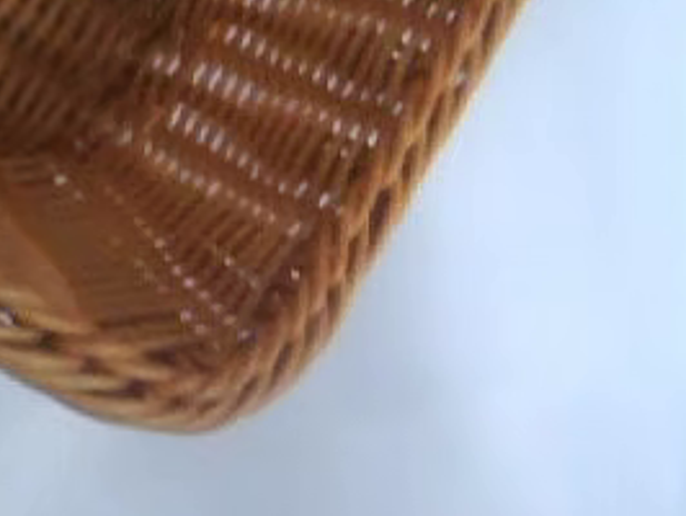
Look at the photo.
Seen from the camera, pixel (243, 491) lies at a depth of 38.1 centimeters.
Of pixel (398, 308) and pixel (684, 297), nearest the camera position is pixel (398, 308).
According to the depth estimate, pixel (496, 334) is 42.1 centimeters from the camera.
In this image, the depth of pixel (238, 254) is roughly 27.3 centimeters.
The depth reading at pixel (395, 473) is 41.1 centimeters.
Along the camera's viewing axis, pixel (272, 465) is 38.5 centimeters out.
